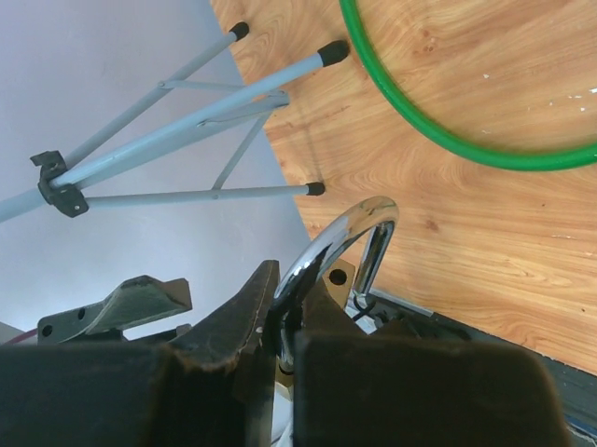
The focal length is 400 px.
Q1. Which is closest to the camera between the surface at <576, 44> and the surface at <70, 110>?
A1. the surface at <576, 44>

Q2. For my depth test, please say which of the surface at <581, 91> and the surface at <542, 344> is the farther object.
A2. the surface at <542, 344>

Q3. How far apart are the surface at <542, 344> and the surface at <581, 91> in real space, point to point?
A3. 8.4 inches

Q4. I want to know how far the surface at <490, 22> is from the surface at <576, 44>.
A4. 2.1 inches

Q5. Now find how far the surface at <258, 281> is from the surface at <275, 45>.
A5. 18.1 inches

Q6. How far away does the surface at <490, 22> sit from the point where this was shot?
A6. 9.6 inches

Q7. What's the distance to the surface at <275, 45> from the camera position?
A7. 19.9 inches

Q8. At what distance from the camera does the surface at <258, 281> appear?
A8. 4.6 inches

